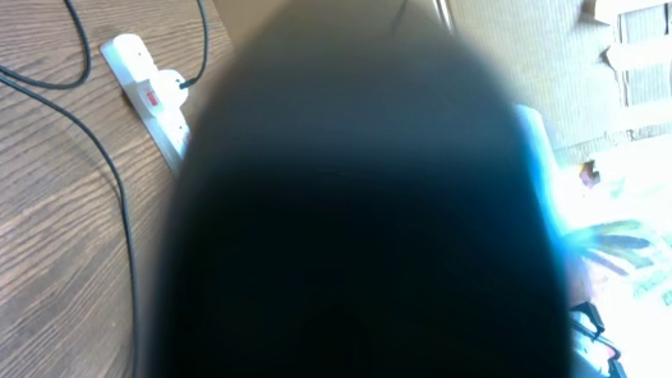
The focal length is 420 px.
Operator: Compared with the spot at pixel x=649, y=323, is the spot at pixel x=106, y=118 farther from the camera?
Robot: No.
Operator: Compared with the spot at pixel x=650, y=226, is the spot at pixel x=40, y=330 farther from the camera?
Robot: No.
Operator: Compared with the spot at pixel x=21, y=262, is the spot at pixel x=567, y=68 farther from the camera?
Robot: Yes.
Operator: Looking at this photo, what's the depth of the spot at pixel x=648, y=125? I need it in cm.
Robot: That's 88.7 cm.
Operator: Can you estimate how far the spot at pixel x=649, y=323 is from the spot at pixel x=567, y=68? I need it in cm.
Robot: Looks like 79.4 cm.
